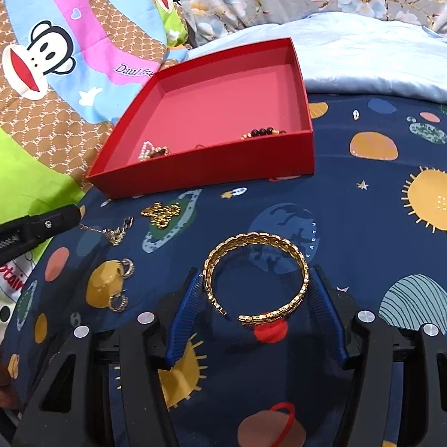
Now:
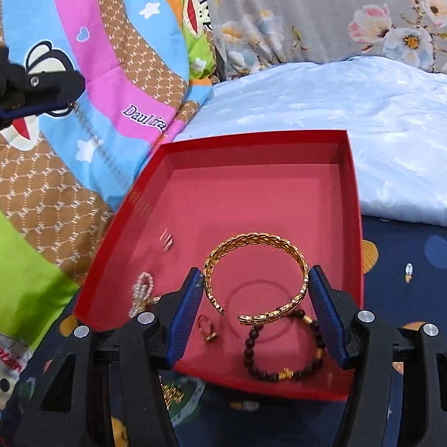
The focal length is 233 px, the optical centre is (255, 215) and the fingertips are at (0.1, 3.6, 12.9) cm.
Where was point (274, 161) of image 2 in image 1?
[241, 69]
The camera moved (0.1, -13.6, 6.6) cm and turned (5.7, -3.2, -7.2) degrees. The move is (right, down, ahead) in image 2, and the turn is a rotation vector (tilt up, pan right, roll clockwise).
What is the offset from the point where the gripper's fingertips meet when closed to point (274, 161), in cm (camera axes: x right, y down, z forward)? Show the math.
Same point in image 1: (241, 69)
Lens distortion: too large to triangulate
Depth ~ 27.6 cm
Right of the camera = (x - centre x) * depth / focal length = (274 - 255) * 27.6 / 233 = 2.3 cm
Down from the camera = (y - centre y) * depth / focal length = (161 - 215) * 27.6 / 233 = -6.4 cm
Offset = (right, down, depth) - fingertips = (2.3, -6.4, 27.6) - (0.1, 3.6, 12.9) = (2.2, -10.0, 14.7) cm
Between the fingers? no
